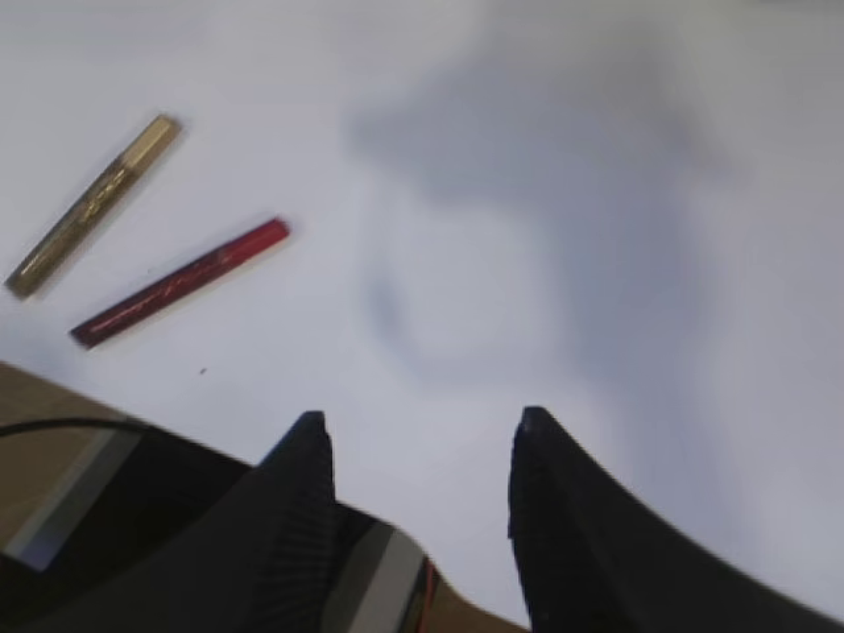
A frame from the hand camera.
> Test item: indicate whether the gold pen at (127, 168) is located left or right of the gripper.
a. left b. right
a
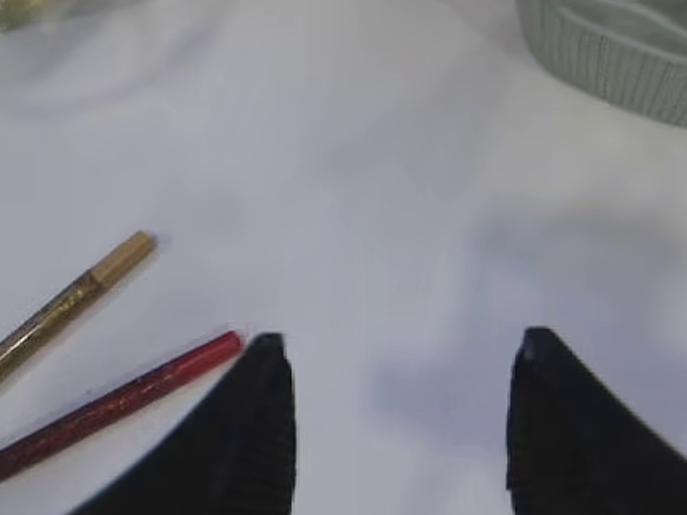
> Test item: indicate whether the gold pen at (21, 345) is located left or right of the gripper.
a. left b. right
a
